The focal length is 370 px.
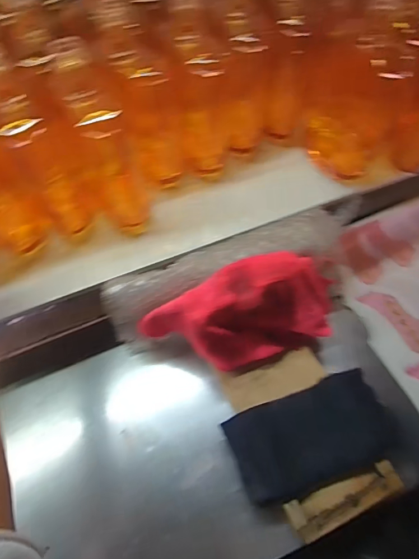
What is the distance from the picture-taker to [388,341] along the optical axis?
494mm

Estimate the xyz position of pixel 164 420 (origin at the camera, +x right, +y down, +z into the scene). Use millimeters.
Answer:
(-60, 192, 503)

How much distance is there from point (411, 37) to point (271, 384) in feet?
1.34

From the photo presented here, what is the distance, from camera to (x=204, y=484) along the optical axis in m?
0.43

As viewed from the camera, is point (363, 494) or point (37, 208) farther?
point (37, 208)

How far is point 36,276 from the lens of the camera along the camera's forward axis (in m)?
0.46

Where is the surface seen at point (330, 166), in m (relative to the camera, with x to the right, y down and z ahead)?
(0.157, -0.148, 0.482)

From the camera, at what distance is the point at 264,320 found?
0.47m

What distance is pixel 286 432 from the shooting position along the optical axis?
41.9 cm

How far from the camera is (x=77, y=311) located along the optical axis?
1.641 feet

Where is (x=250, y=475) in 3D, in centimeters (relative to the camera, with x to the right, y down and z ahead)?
(4.4, 20.9, 39.5)

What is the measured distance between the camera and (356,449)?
41.2 centimetres

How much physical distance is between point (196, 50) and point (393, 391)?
459 mm

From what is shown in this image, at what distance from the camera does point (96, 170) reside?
429mm

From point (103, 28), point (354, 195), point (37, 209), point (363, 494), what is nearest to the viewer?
point (103, 28)

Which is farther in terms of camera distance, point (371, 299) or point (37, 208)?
point (371, 299)

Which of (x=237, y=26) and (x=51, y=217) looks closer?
(x=237, y=26)

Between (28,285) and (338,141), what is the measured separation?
425 millimetres

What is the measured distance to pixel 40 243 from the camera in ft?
1.47

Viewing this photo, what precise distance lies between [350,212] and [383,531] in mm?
381

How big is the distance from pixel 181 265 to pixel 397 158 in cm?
31.7

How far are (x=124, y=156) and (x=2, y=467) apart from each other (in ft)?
1.09

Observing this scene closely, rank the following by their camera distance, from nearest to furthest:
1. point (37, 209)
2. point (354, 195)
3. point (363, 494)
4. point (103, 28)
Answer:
point (103, 28)
point (363, 494)
point (37, 209)
point (354, 195)
